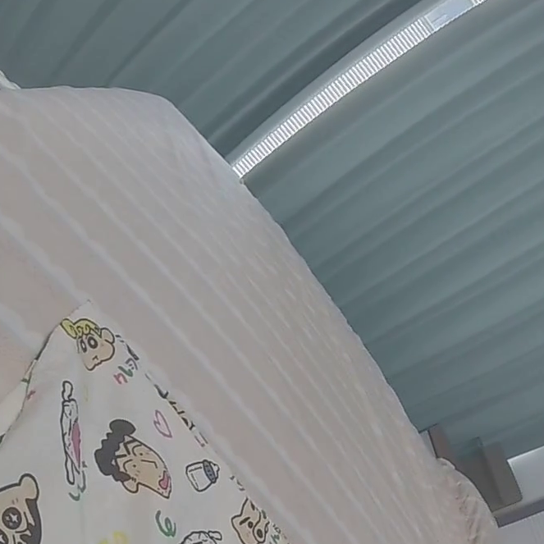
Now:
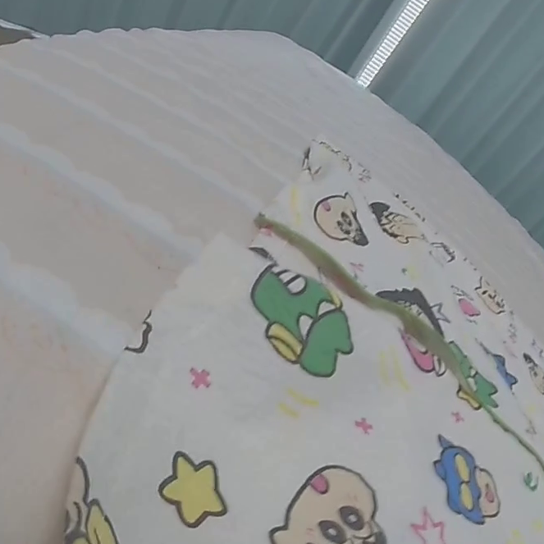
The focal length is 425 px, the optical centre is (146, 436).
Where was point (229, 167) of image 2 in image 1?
out of view
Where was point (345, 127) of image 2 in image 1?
[165, 254]
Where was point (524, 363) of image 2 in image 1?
out of view
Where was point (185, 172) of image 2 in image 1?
out of view
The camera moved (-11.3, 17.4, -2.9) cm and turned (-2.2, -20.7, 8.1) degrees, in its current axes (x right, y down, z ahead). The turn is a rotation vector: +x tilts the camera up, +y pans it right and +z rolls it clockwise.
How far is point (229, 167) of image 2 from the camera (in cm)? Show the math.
Same point in image 1: out of view, so can't triangulate
Estimated depth ≈ 24.5 cm
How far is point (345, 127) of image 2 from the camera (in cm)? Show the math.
Same point in image 1: (165, 254)
Lens distortion: too large to triangulate
Estimated depth ≈ 46.4 cm
